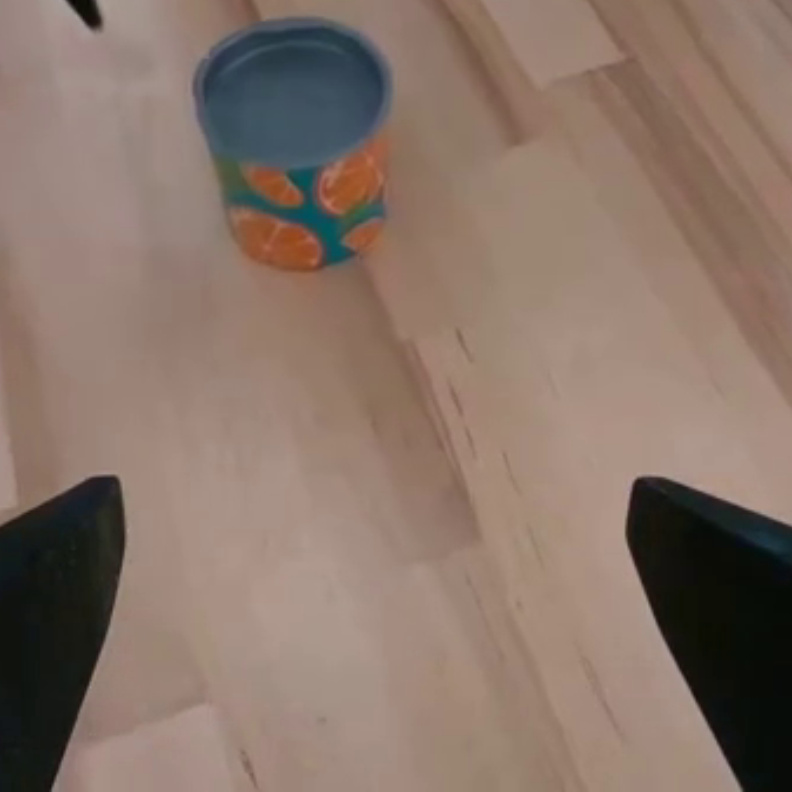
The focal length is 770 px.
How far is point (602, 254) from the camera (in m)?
0.277
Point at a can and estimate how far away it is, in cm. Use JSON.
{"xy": [292, 88], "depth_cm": 25.0}
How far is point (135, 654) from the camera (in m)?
0.230
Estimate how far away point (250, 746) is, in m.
0.217
